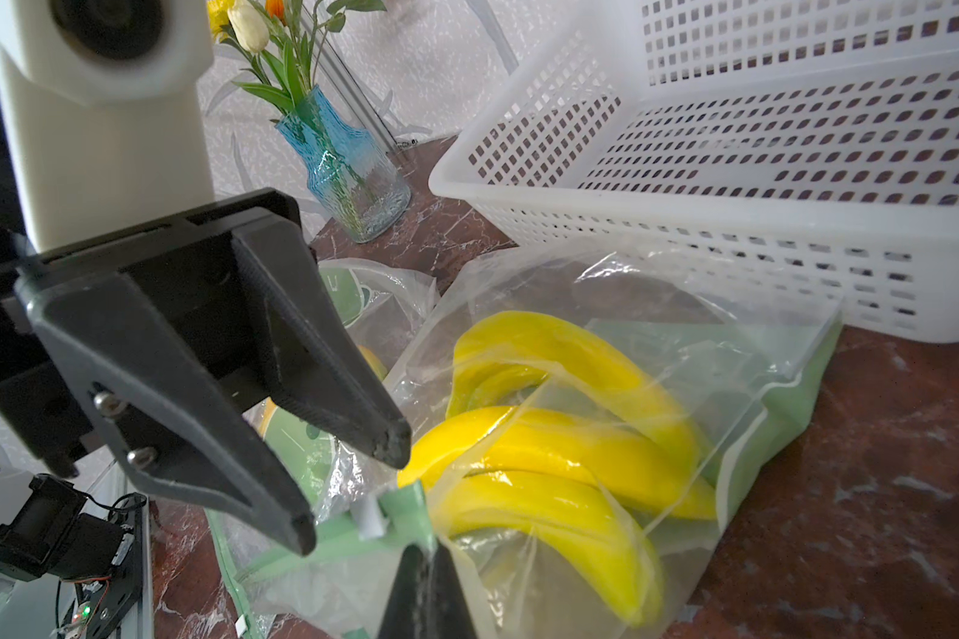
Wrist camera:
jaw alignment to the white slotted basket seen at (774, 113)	257 mm right / 85 mm up
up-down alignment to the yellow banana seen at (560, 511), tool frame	49 mm down
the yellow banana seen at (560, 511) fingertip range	92 mm
